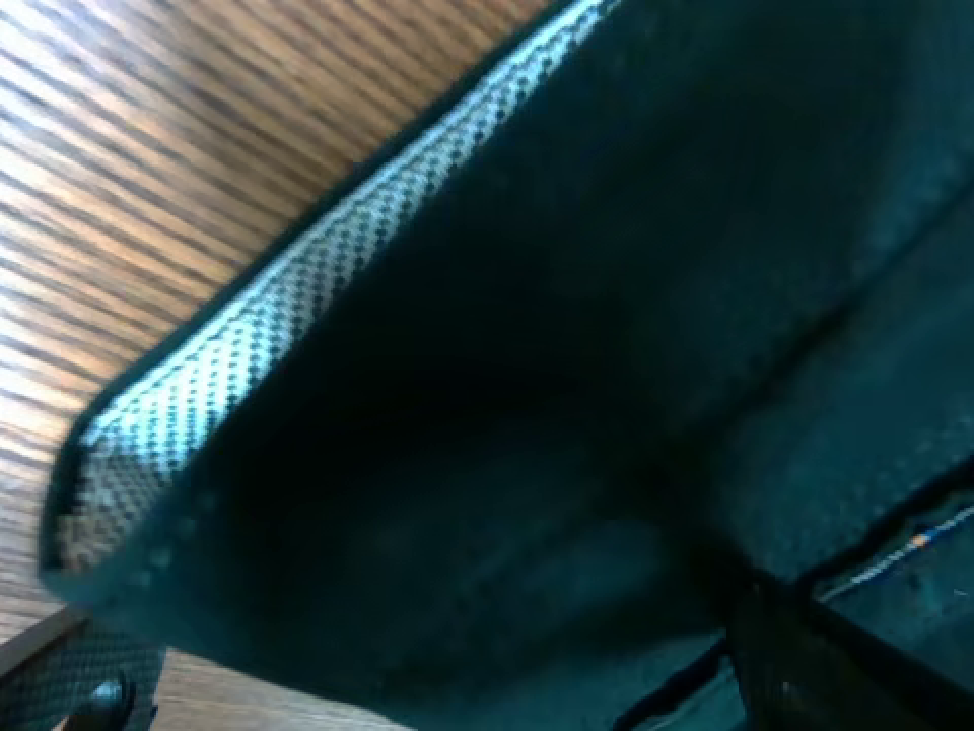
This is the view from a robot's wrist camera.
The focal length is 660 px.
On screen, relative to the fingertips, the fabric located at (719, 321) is higher.
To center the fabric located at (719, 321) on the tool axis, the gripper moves 3.8cm to the right and 3.7cm up.
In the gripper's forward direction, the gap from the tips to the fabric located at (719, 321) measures 1.5cm.
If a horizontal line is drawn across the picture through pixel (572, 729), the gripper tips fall above it.
